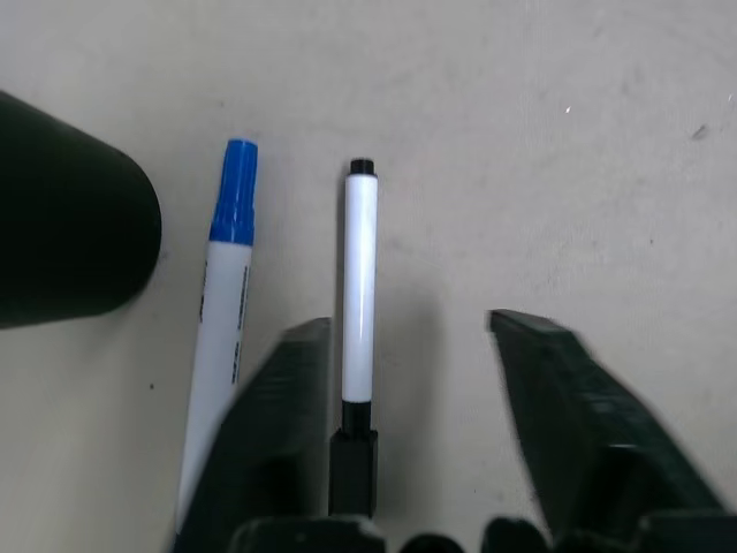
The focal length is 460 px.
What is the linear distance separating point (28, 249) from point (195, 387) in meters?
0.056

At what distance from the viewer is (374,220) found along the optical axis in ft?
0.416

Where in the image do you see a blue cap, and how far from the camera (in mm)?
(235, 192), 127 mm

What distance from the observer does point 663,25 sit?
0.125m

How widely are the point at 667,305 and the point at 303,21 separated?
0.135 metres

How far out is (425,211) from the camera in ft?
0.434

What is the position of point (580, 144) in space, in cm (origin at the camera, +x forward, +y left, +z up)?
(12.7, -5.9, 3.8)

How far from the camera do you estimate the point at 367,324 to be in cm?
12.5

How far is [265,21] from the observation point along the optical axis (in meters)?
0.141

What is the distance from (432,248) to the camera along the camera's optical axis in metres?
0.132

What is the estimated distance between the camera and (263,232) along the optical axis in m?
0.140

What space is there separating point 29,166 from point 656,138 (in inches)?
6.10

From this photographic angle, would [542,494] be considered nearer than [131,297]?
Yes

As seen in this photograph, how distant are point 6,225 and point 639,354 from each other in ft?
0.507

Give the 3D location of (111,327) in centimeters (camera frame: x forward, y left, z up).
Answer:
(14.6, 8.4, -1.6)

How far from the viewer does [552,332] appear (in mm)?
86

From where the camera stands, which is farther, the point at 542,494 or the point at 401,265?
the point at 401,265
